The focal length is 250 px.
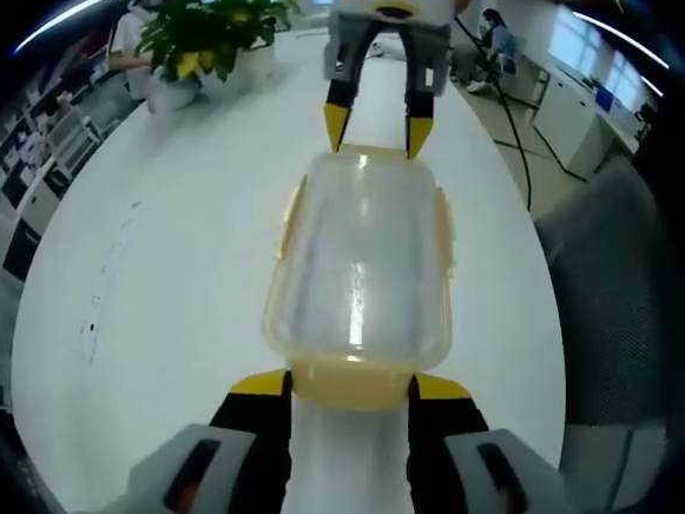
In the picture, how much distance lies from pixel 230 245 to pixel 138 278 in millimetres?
145

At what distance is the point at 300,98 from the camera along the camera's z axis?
42.9 cm

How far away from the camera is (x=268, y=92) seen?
464mm

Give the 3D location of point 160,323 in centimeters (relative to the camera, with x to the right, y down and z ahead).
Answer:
(-19.8, 7.2, 21.1)

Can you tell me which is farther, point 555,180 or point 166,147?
point 555,180

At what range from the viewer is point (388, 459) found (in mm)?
149

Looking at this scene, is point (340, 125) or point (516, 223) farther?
point (516, 223)

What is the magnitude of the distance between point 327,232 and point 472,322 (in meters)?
0.157

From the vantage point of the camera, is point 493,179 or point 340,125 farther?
point 493,179

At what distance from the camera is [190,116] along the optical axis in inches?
17.89

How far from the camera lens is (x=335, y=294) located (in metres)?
0.187

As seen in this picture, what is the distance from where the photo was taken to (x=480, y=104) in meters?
2.304

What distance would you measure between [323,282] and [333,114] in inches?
5.45

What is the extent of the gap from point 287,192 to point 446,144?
0.254 m

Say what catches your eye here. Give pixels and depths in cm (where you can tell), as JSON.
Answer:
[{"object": "clear container", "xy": [359, 267]}, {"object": "white table", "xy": [166, 272], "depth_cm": 24.1}, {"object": "potted plant", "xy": [208, 25]}]

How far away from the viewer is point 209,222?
0.899 feet

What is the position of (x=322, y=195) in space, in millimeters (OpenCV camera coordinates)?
(-19, -58, 227)

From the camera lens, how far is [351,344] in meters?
0.170
